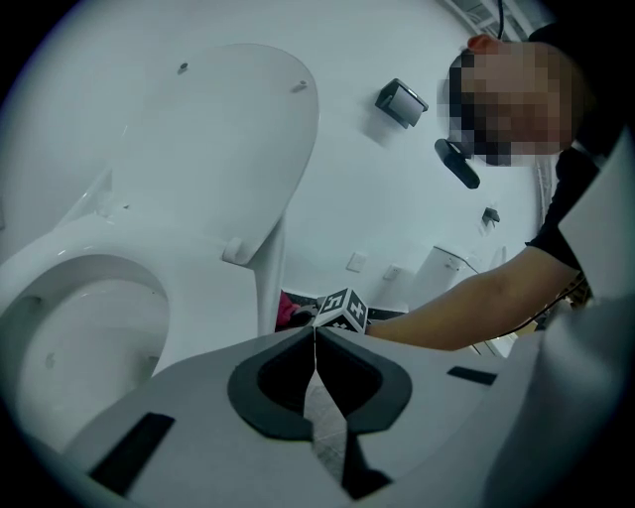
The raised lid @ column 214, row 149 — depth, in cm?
Close to 17.8 cm.
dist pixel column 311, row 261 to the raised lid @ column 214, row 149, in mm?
Roughly 557 mm in a straight line.
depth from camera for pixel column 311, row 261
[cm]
Roughly 68.0 cm.
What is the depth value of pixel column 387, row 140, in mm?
It's about 488 mm away.
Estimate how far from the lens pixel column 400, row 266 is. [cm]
It's about 78.7 cm away.
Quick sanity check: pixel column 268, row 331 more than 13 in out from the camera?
no
